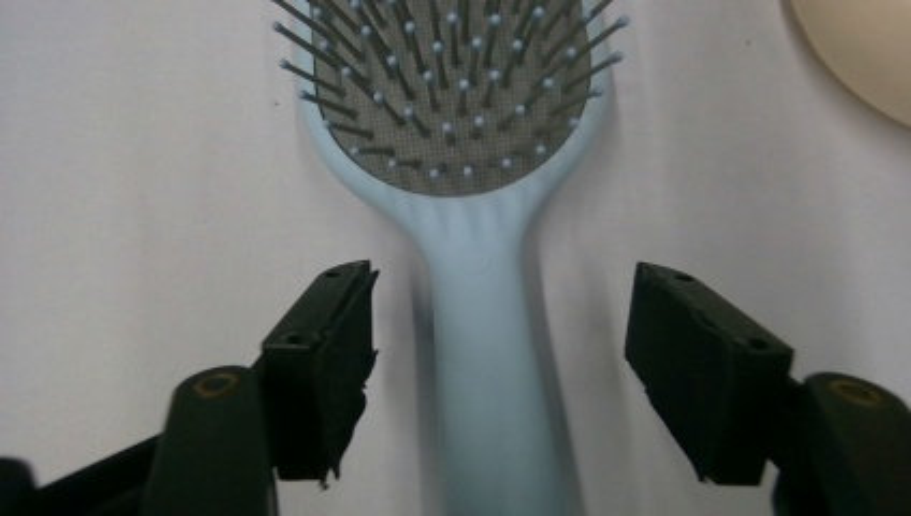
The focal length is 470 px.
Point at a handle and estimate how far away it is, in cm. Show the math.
Location: (497, 446)
Edge pixels: (436, 386), (541, 376)
Size in pixels = sqrt((541 - 436)^2 + (386 - 376)^2) = 105 px
Actual size ≈ 2.2 cm
Depth = focal length * actual size / size in pixels = 470 * 2.2 / 105 = 9.8 cm
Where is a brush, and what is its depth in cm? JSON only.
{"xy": [456, 87], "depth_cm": 9.7}
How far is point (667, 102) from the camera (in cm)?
12.1
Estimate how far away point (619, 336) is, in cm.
11.6
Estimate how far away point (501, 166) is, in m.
0.10
